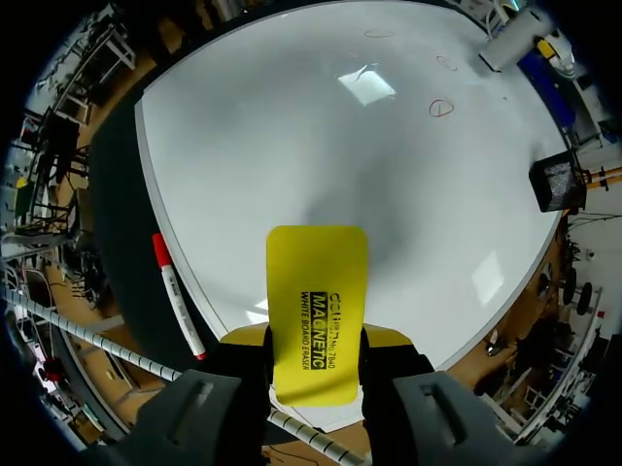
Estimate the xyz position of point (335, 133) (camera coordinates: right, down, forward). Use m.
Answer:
(0.019, -0.100, 0.179)

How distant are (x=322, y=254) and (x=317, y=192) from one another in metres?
0.103

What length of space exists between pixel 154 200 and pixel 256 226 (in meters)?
0.138

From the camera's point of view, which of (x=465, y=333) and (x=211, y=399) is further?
(x=465, y=333)

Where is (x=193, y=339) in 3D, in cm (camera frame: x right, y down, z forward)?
(-13.2, 11.0, 17.3)

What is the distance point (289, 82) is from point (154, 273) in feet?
0.875

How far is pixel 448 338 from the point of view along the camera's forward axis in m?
0.174

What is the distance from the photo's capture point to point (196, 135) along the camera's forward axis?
0.181 metres

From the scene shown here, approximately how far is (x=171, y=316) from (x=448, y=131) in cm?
38.2

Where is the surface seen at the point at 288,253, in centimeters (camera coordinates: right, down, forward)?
(-1.2, 0.7, 8.6)

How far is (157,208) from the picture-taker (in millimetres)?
179

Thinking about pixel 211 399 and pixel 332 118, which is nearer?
pixel 211 399

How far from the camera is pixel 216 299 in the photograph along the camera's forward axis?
0.177 m

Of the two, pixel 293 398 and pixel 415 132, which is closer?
pixel 293 398

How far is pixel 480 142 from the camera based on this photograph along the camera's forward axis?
0.178 metres

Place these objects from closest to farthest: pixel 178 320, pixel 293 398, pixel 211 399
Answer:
pixel 211 399
pixel 293 398
pixel 178 320

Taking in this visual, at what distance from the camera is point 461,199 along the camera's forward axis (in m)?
0.177

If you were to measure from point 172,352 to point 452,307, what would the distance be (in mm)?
330

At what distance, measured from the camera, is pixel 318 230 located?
0.086m

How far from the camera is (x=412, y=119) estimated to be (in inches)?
7.04

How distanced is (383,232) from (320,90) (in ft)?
0.538

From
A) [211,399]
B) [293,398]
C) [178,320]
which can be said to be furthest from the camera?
[178,320]

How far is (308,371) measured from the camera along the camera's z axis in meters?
0.083
